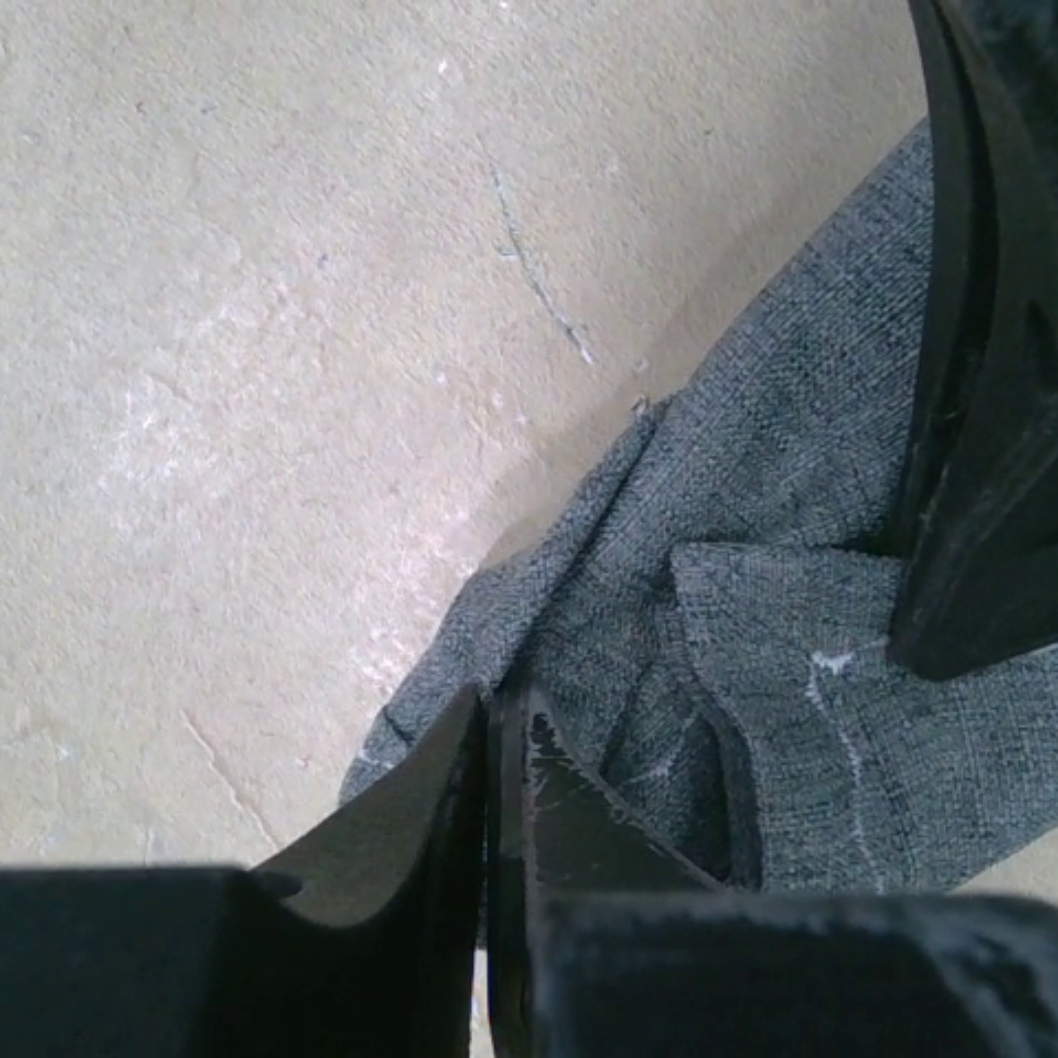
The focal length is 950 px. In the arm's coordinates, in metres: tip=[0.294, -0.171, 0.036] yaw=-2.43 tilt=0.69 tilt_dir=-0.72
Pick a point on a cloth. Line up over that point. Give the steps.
Cloth: pixel (829, 772)
Spot straight below the gripper: (527, 654)
Error right in the image ≈ 0.050 m
Error up in the image ≈ -0.010 m
Image right, in the arm's axes = (cos(yaw), sin(yaw)) = (cos(-2.43), sin(-2.43)) = (-0.757, -0.653)
Image up, in the arm's axes = (-sin(yaw), cos(yaw)) = (0.653, -0.757)
Move = error right × image right + error up × image up = 0.050 × (-0.757, -0.653) + (-0.010) × (0.653, -0.757) = (-0.044, -0.025) m
Target = tip + move = (0.294, -0.171) + (-0.044, -0.025) = (0.250, -0.196) m
Length of the move = √((-0.044)² + (-0.025)²) = 0.051 m
Already lined up (within 0.02 m)? 0.051 ≥ 0.02, so no
